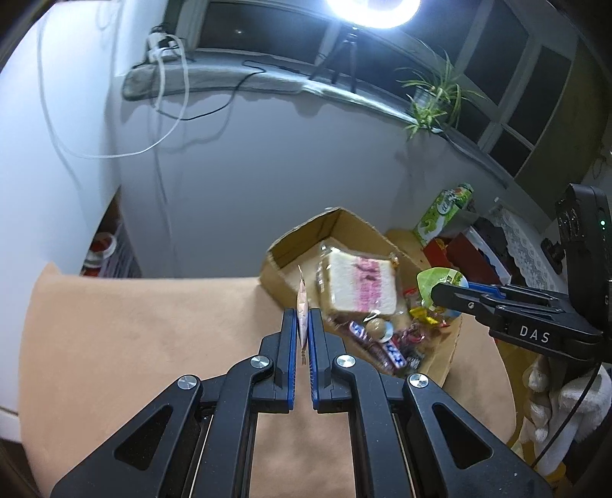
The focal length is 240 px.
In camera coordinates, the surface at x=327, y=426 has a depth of 205 millimetres.
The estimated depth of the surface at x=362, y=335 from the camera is 225 millimetres.
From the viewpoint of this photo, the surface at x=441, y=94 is 464 millimetres away.
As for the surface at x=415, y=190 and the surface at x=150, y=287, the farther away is the surface at x=415, y=190.
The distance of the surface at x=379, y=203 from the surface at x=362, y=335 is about 661 millimetres.
